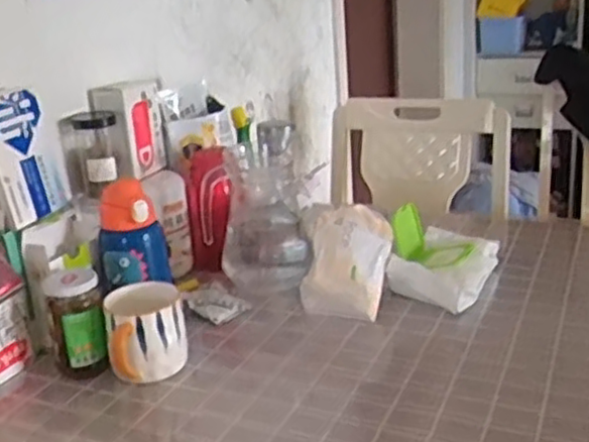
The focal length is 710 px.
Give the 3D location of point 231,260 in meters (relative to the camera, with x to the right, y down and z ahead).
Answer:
(-0.092, 0.058, 1.042)

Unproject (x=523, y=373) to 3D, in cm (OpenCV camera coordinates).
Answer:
(25.1, 16.7, 77.8)

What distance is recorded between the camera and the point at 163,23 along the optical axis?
120.3cm

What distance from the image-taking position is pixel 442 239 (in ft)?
3.518

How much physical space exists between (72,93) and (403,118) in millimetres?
836

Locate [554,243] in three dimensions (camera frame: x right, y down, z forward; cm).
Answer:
(43.5, 3.8, 118.5)

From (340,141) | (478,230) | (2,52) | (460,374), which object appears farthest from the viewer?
(340,141)

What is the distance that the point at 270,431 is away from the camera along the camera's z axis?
702mm

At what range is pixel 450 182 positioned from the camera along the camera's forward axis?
1490mm

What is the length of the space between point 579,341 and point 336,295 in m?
0.295

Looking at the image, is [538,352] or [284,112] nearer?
[538,352]

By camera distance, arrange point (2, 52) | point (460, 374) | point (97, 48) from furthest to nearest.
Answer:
point (97, 48)
point (2, 52)
point (460, 374)

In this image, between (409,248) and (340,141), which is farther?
(340,141)

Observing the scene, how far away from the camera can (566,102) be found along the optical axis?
1885 millimetres

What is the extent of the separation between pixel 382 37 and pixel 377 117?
1.368 meters

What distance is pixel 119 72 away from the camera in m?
1.105

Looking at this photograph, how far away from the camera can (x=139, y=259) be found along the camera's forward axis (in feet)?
2.952

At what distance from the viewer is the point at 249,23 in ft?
4.855

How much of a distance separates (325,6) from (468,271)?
1105 millimetres

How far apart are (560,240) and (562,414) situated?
549 mm

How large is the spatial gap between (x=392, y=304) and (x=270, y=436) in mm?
327

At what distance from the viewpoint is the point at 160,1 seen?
1.192 m
